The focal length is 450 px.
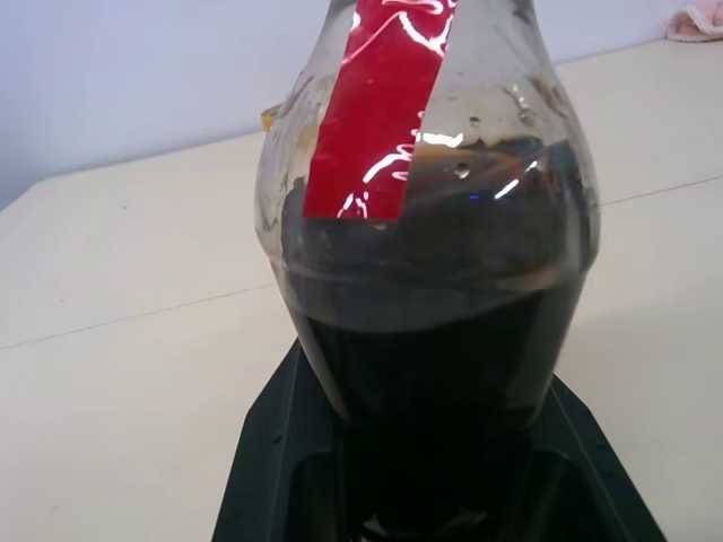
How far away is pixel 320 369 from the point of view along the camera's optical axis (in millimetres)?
66

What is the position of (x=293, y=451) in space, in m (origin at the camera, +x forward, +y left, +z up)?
(0.058, 0.009, -0.023)

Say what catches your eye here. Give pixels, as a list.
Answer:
- dark drink [434, 374]

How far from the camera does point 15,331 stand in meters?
0.275

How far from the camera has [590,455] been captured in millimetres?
63

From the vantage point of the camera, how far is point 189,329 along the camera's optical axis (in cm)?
23.9

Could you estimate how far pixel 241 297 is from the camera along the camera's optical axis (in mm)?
255

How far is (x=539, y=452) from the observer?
64 mm

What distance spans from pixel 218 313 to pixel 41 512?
0.114 meters

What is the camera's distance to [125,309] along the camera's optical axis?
269 mm

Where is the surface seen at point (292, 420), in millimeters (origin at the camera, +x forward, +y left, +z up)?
(63, 10, -20)

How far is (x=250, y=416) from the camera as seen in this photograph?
6.6 cm
